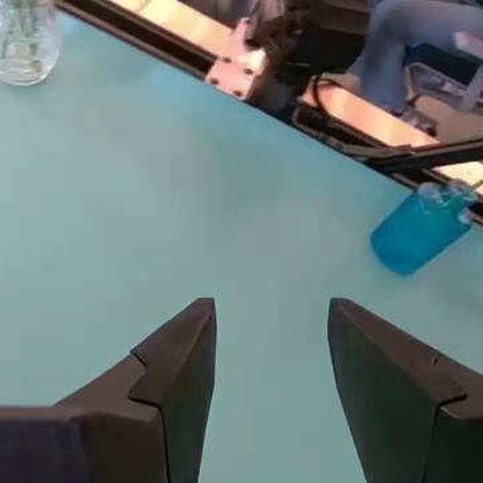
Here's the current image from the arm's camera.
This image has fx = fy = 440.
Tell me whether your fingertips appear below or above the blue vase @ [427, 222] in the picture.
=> In the picture, the fingertips are below the blue vase @ [427, 222].
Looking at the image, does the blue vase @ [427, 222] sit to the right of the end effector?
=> yes
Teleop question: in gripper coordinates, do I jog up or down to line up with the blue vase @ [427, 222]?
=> You'd move down.
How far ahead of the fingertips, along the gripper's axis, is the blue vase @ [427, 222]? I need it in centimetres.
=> 31.1 centimetres along the approach axis.
